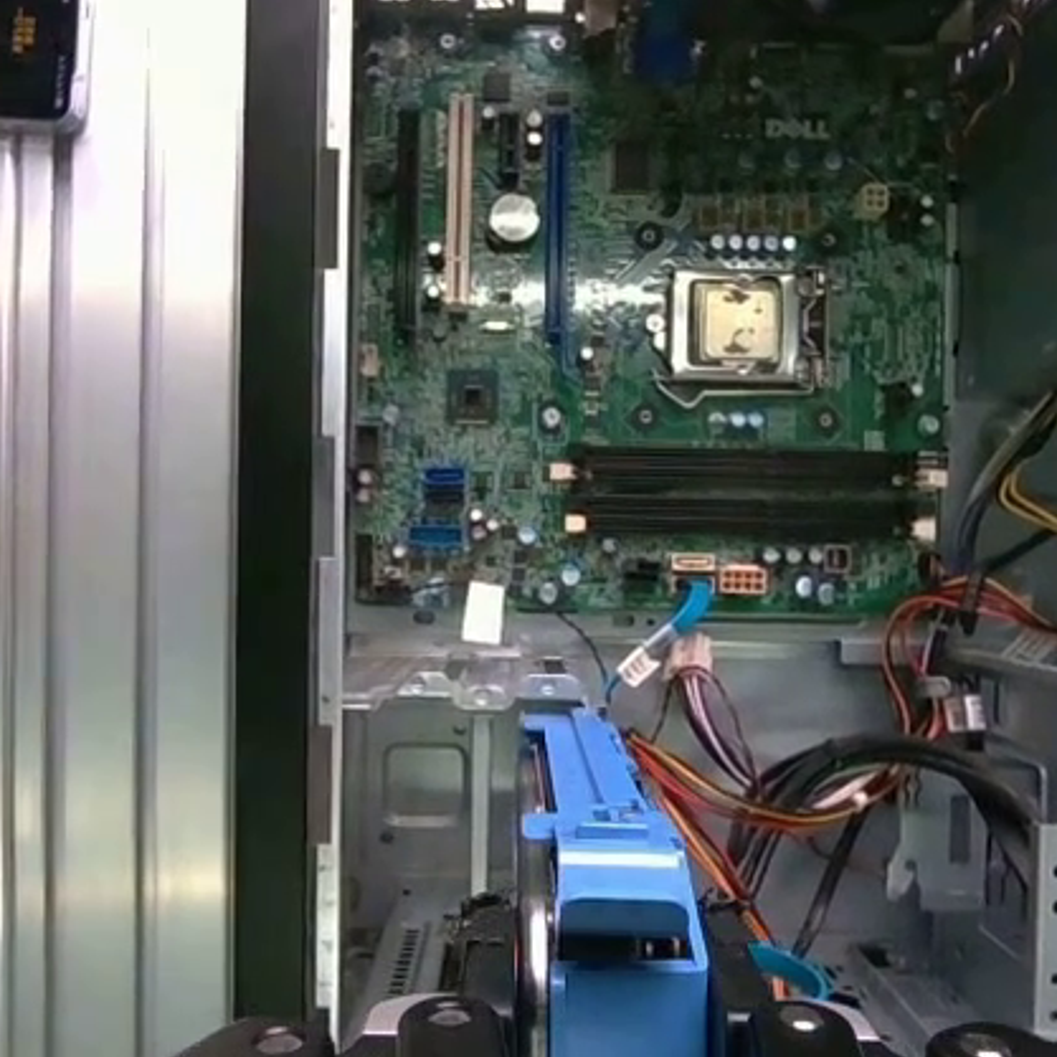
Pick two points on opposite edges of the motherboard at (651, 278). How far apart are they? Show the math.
Physical size: about 23.7 cm
Edges: (644, 609), (657, 36)
Size in the image = sqrt((657 - 644)^2 + (609 - 36)^2) = 573 px
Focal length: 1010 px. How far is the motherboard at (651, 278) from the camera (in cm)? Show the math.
Depth = focal length * physical size / size in the image = 1010 * 23.7 / 573 = 41.8 cm
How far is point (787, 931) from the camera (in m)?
0.430
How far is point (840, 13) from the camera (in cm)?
35.0
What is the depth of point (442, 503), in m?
0.419
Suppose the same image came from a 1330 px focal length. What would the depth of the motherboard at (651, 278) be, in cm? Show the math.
Depth = focal length * physical size / size in the image = 1330 * 23.7 / 573 = 55.0 cm
